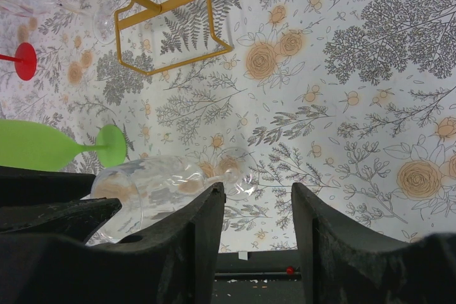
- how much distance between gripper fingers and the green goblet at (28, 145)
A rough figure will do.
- 0.32 m.
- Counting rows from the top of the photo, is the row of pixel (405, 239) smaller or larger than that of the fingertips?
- Larger.
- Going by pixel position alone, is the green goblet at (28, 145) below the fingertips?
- No.
